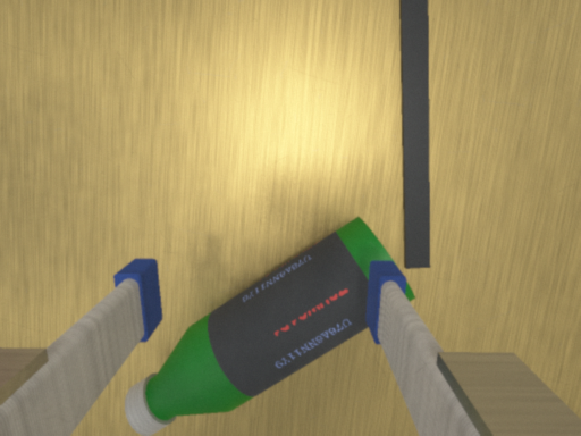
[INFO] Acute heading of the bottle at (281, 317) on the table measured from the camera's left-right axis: 34°
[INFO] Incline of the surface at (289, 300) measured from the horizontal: 35°
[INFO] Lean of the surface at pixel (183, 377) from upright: 56°
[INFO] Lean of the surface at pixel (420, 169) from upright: 90°
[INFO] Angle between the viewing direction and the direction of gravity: 8°
